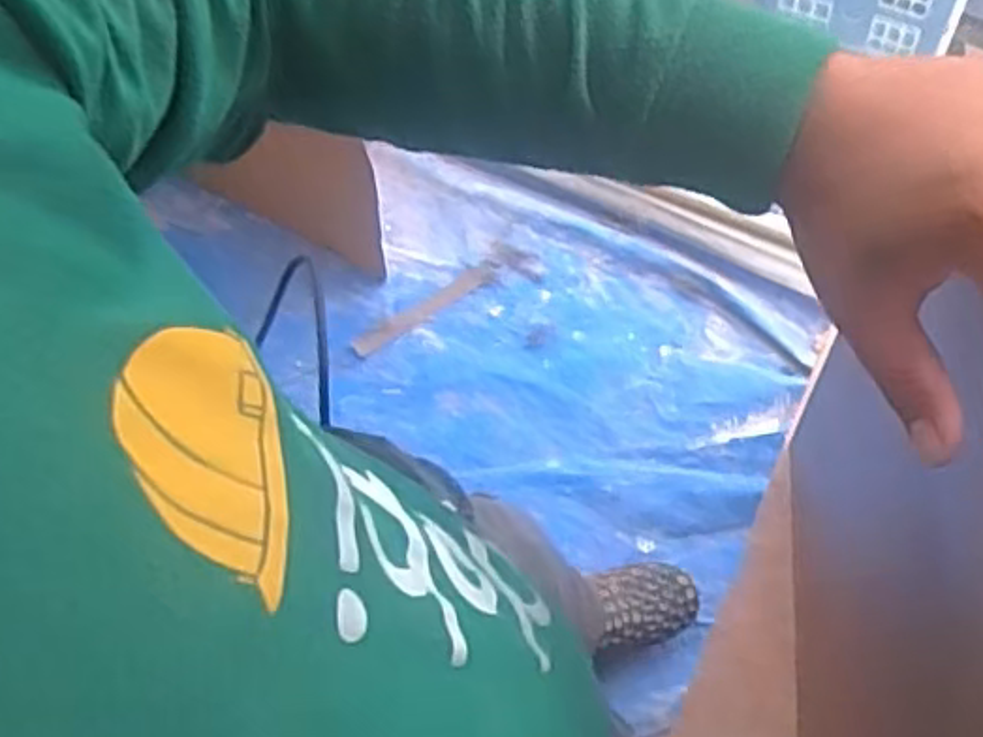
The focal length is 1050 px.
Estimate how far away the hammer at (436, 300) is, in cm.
162.2
